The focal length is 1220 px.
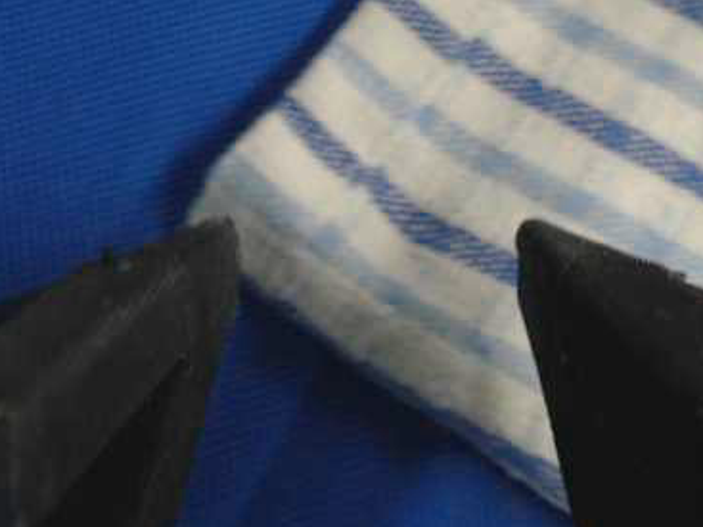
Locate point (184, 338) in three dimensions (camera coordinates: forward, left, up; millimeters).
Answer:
(137, 19, -8)

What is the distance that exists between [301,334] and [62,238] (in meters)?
0.04

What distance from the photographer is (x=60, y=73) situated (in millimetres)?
184

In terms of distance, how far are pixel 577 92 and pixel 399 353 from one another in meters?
0.05

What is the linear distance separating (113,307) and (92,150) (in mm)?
75

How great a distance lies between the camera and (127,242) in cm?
17.9

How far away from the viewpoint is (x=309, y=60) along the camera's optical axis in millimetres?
191

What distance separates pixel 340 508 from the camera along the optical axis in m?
0.17

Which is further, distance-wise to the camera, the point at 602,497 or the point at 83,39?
the point at 83,39

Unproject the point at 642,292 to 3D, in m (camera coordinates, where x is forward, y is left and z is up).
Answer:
(0.116, -0.028, -0.003)

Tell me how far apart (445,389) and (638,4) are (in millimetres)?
72

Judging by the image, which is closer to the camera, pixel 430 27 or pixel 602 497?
pixel 602 497

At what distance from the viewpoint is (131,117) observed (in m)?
0.18

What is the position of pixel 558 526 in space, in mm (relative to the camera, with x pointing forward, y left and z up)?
(172, -29, -37)

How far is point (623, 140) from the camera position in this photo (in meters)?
0.19

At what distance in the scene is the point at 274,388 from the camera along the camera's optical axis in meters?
0.17

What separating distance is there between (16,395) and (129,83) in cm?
10.6

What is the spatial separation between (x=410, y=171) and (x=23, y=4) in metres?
0.07

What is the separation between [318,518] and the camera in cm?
17.0

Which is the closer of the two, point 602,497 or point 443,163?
point 602,497

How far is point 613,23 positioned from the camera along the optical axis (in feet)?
0.64
